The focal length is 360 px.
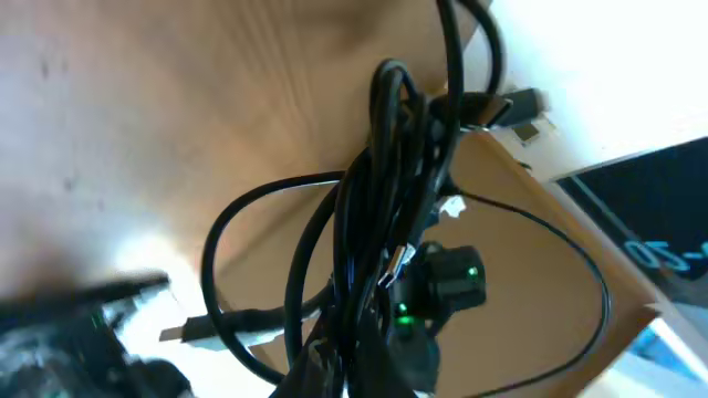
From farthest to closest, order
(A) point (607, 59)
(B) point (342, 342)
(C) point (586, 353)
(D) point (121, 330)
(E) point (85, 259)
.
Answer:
(C) point (586, 353) → (A) point (607, 59) → (D) point (121, 330) → (E) point (85, 259) → (B) point (342, 342)

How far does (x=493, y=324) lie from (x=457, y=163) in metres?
0.424

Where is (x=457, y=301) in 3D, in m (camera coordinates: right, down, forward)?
(0.116, 0.114, 0.404)

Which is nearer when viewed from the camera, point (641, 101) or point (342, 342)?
point (342, 342)

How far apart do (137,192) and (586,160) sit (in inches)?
31.63

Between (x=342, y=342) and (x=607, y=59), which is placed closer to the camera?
(x=342, y=342)

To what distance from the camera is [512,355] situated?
884 mm

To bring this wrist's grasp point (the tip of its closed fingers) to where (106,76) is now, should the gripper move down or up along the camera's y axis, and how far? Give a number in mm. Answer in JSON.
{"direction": "up", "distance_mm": 102}

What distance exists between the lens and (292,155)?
0.536 metres

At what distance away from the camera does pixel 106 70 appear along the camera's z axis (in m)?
0.194

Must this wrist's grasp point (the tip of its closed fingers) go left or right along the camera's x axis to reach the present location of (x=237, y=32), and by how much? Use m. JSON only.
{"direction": "left", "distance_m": 0.079}

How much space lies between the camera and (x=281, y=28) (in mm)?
273

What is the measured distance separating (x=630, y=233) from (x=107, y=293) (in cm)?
104.7

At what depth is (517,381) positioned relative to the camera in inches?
34.47

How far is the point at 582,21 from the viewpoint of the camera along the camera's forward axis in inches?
20.65

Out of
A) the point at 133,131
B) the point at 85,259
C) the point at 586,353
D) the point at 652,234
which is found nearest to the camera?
the point at 133,131

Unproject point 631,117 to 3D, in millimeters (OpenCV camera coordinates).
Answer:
(452, -134, 581)

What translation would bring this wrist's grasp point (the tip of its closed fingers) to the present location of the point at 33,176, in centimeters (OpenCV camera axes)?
(-19.6, -4.8, 12.3)

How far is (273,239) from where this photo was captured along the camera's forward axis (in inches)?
36.70

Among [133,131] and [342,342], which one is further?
[133,131]

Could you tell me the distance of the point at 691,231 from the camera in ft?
2.266

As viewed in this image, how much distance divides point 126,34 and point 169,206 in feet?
0.770

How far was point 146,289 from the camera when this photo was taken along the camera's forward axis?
530 millimetres

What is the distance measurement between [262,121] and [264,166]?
122 millimetres

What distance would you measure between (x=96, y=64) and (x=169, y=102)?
0.064 meters

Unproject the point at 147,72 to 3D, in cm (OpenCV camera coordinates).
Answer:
(-12.6, -7.7, 21.6)

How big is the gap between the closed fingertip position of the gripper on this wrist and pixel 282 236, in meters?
0.863
